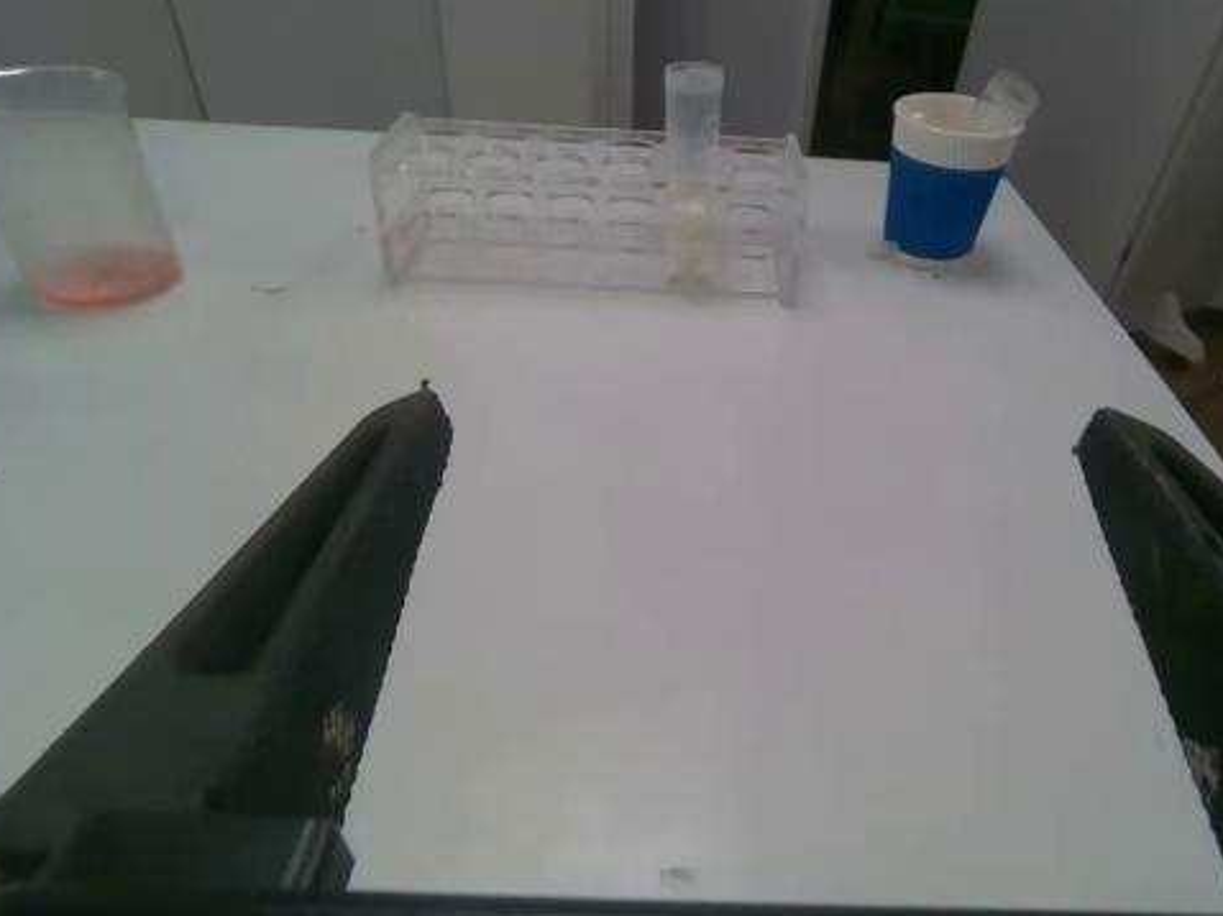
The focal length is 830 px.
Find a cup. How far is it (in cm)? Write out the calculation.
Location: (39, 121)
Opposite edges: (20, 69), (92, 307)
Span in pixels = √((92 − 20)² + (307 − 69)²) = 249 px
True span ≈ 12.0 cm
Distance from the camera = focal length × true span / span in pixels = 830 × 12.0 / 249 = 40.0 cm
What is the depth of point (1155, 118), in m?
1.455
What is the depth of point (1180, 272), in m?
1.748
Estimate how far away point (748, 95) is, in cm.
122.6
